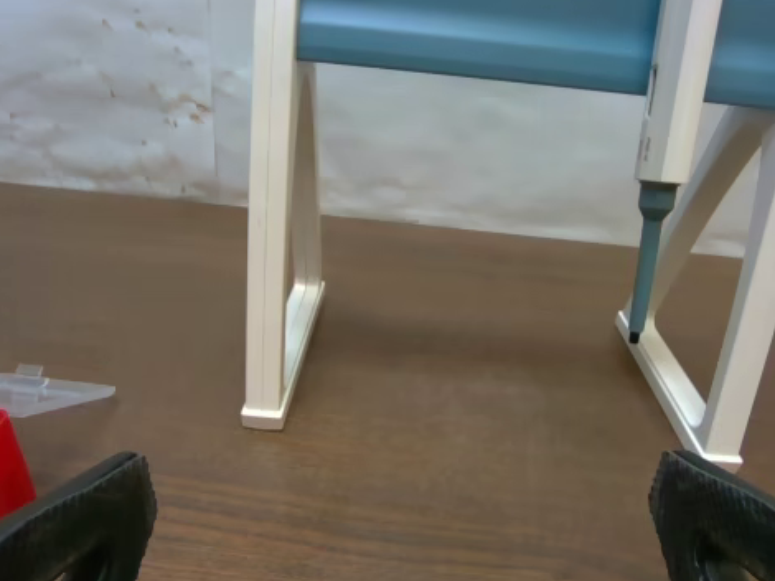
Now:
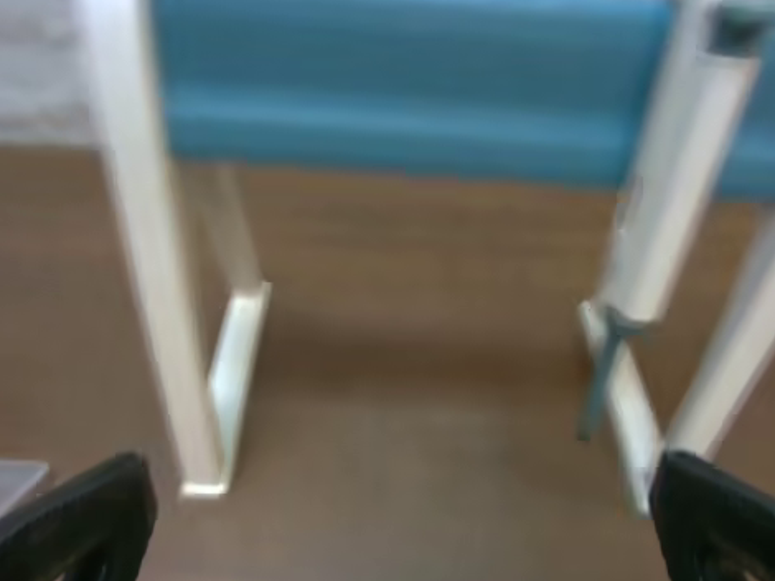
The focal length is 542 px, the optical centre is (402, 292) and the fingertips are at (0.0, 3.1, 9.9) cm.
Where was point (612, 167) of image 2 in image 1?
[636, 74]
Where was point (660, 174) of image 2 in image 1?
[673, 51]
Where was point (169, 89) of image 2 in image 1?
[304, 4]
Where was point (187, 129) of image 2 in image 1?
[313, 34]
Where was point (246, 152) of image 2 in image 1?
[354, 54]
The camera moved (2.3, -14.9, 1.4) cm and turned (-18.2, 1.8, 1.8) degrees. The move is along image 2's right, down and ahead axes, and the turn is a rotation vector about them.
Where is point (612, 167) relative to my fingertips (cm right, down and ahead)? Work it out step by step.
Match in image 1: (636, 74)
Lens distortion: small
With the camera's turn undone = (636, 74) rotated by (18.2, -1.8, -1.8) degrees = (652, -168)
Parallax in y = -168 - 167 = -335 px
Pixels from centre = -168 - 292 = -460 px
Depth = (focal length · move down - pixels from centre · move ahead) / parallax = (542 · (-14.9) - (-460) · 1.4) / (-335) = (-8075.8 - (-644)) / (-335) = -7431.8 / (-335) = 22.2 cm
Right of the camera = (x - centre x) · depth / focal length = (612 - 402) · 22.2 / 542 = 8.6 cm
Down from the camera = (y - centre y) · depth / focal length = (167 - 292) · 22.2 / 542 = -5.1 cm
From the fingertips = (right, down, depth) - fingertips = (8.6, -5.1, 22.2) - (0.0, 3.1, 9.9) = (8.6, -8.2, 12.3) cm
If I closed now, would that point be between the fingertips? no
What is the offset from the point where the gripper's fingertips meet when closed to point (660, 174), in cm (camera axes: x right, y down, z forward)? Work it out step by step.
Match in image 1: (673, 51)
Lens distortion: small
With the camera's turn undone = (673, 51) rotated by (18.2, -1.8, -1.8) degrees = (700, -203)
Parallax in y = -203 - 174 = -377 px
Pixels from centre = -203 - 292 = -495 px
Depth = (focal length · move down - pixels from centre · move ahead) / parallax = (542 · (-14.9) - (-495) · 1.4) / (-377) = (-8075.8 - (-693)) / (-377) = -7382.8 / (-377) = 19.6 cm
Right of the camera = (x - centre x) · depth / focal length = (660 - 402) · 19.6 / 542 = 9.3 cm
Down from the camera = (y - centre y) · depth / focal length = (174 - 292) · 19.6 / 542 = -4.3 cm
From the fingertips = (right, down, depth) - fingertips = (9.3, -4.3, 19.6) - (0.0, 3.1, 9.9) = (9.3, -7.4, 9.7) cm
If I closed now, would that point be between the fingertips? no
